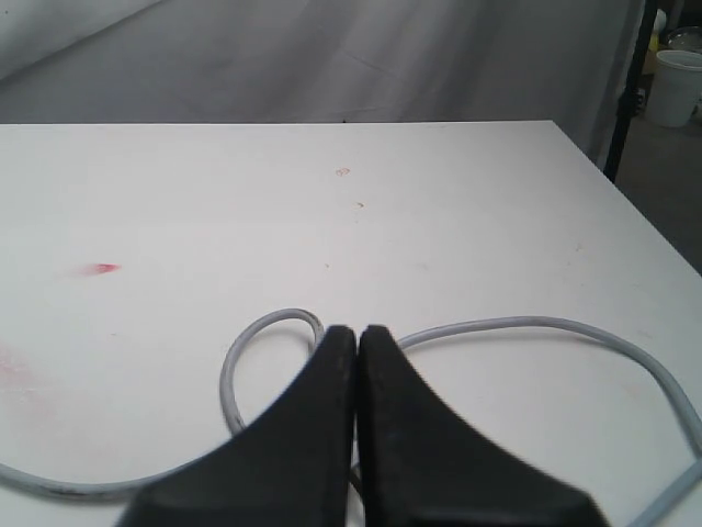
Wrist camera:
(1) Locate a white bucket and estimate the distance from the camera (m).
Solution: (679, 87), 2.336 metres
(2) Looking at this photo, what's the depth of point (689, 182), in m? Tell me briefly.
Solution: Approximately 1.996 metres.
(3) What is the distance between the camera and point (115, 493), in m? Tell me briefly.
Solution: The camera is 0.273 metres from point (115, 493).
